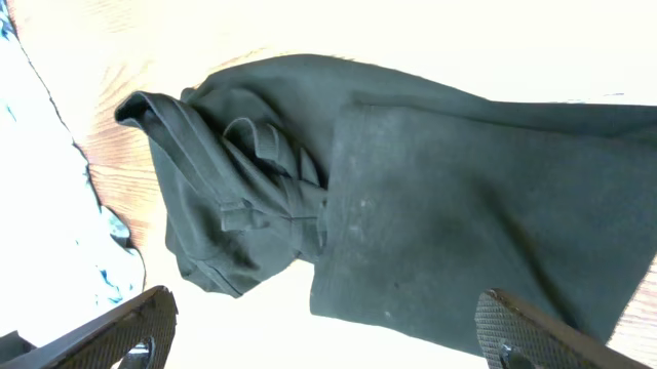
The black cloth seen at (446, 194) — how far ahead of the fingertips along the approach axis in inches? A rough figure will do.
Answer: 5 in from the fingertips.
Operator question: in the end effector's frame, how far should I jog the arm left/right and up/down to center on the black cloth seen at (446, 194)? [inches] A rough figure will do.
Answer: Shift 3 in to the right and 1 in down.
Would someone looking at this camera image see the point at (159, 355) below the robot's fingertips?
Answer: Yes.
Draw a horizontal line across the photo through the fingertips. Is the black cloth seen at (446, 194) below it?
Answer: No.
